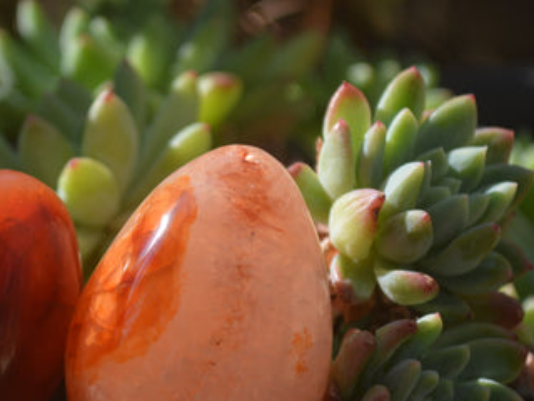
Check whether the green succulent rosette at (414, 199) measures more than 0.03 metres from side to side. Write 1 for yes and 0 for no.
1
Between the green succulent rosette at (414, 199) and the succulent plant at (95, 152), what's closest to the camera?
green succulent rosette
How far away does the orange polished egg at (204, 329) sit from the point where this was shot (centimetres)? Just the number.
25.4
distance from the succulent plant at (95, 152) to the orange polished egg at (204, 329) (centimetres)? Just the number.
7.4
